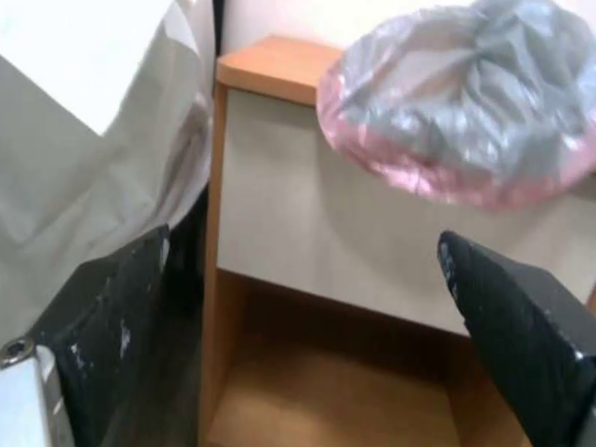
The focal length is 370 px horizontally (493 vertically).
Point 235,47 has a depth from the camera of 632 millimeters.
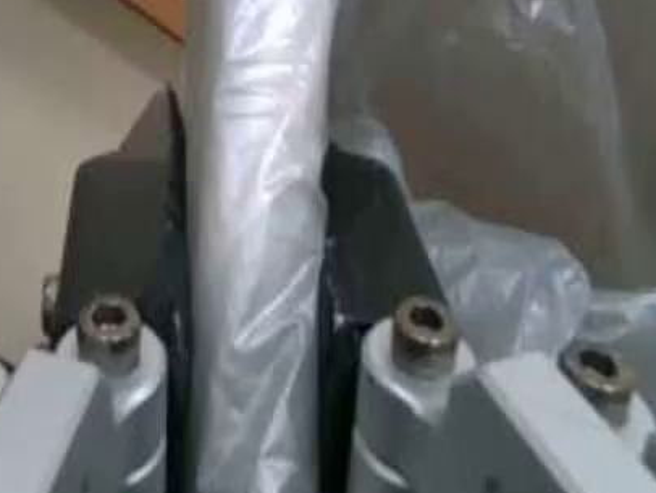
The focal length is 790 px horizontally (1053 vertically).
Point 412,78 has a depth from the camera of 181 millimeters.
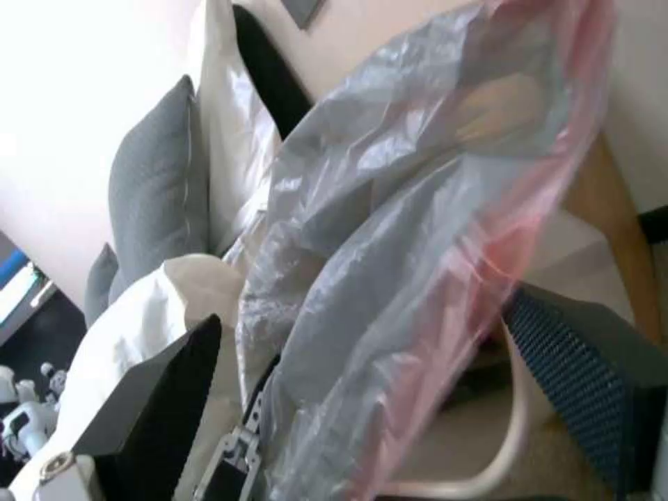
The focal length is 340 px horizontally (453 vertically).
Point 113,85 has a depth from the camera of 1122 millimeters.
